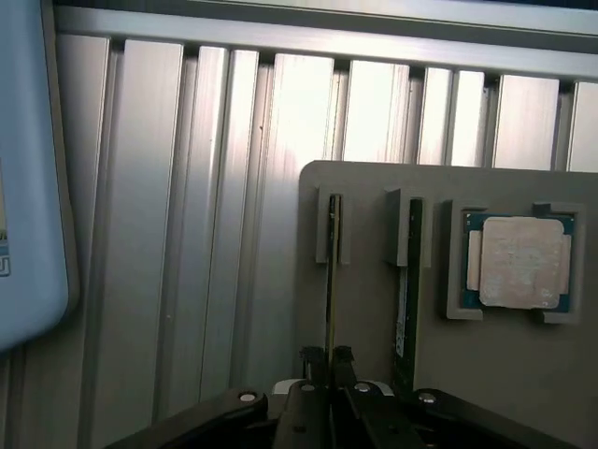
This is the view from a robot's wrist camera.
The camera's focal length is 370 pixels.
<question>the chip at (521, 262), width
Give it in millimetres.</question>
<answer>Maybe 51mm.</answer>
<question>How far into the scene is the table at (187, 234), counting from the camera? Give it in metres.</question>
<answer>I'd estimate 0.193m.</answer>
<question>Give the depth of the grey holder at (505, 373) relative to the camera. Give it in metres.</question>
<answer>About 0.188m from the camera.</answer>
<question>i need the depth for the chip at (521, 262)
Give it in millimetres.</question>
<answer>174mm from the camera.</answer>
